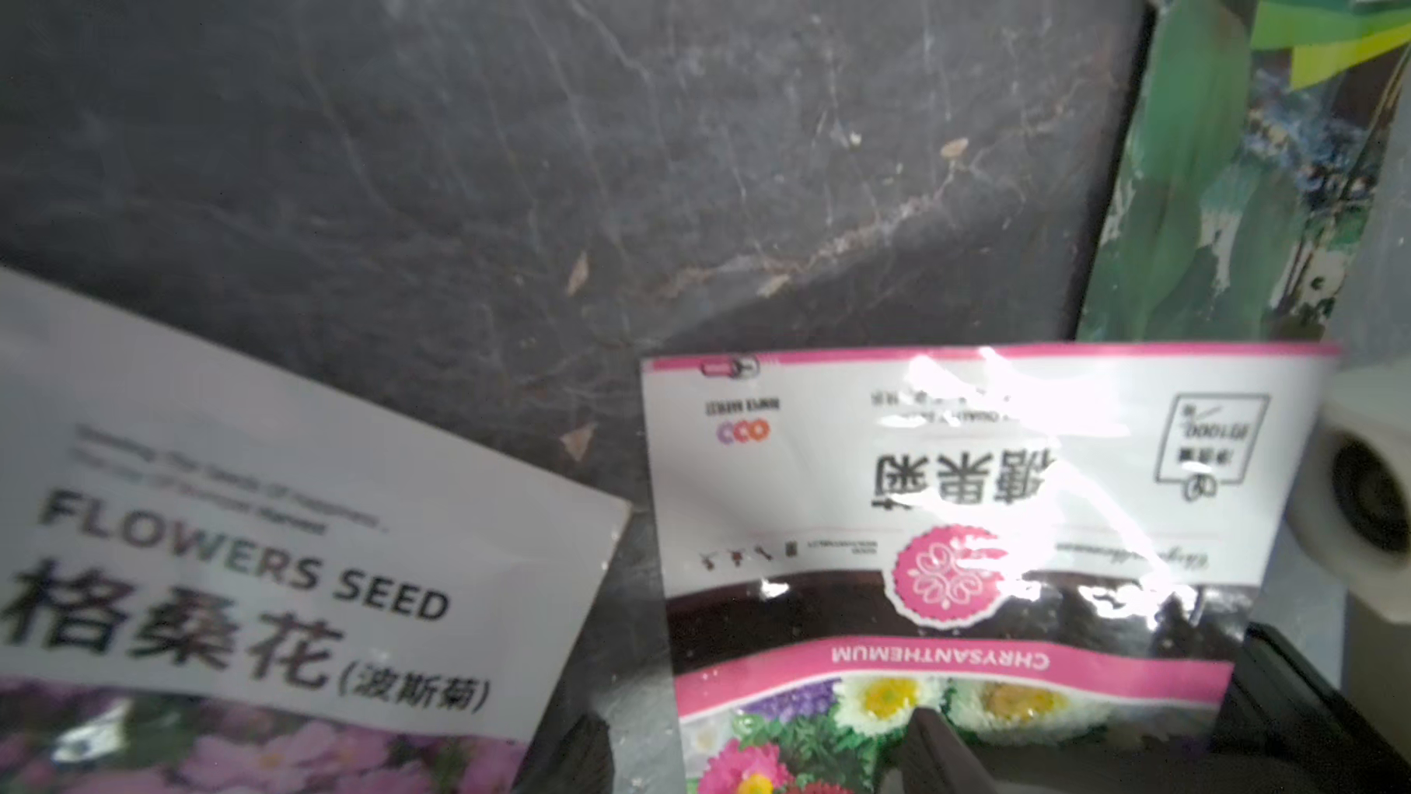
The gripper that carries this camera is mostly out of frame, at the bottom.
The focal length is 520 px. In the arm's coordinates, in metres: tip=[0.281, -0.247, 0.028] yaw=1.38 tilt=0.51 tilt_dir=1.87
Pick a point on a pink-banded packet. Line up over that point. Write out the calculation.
Pink-banded packet: pixel (976, 533)
Going straight down, the gripper lands at: (727, 708)
Offset right in the picture ≈ 0.040 m
Offset up in the picture ≈ 0.035 m
Picture right, in the arm's axes = (cos(yaw), sin(yaw)) = (cos(1.38), sin(1.38)) = (0.190, 0.982)
Picture up, in the arm's axes = (-sin(yaw), cos(yaw)) = (-0.982, 0.190)
Move = offset right · picture right + offset up · picture up = 0.040 · (0.190, 0.982) + 0.035 · (-0.982, 0.190) = (-0.027, 0.046) m
Goal = tip + move = (0.281, -0.247) + (-0.027, 0.046) = (0.254, -0.201) m
Distance to move = √((-0.027)² + 0.046²) = 0.053 m
Lined up before the move (within 0.02 m)? 0.053 ≥ 0.02, so no
